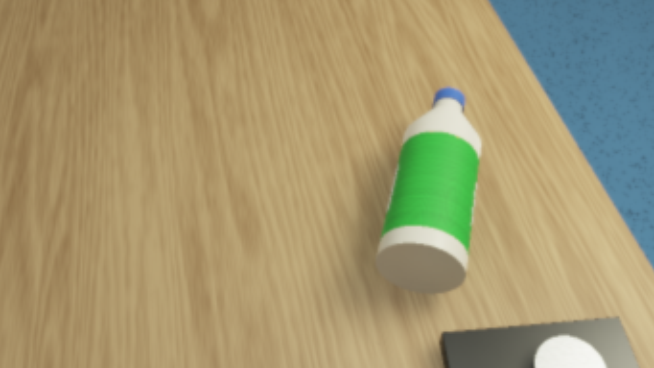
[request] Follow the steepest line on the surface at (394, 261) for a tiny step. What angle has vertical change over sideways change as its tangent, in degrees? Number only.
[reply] 90
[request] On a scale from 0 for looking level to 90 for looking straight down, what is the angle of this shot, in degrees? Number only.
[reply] 51
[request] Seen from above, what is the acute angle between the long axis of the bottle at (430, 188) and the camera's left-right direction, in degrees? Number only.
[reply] 76
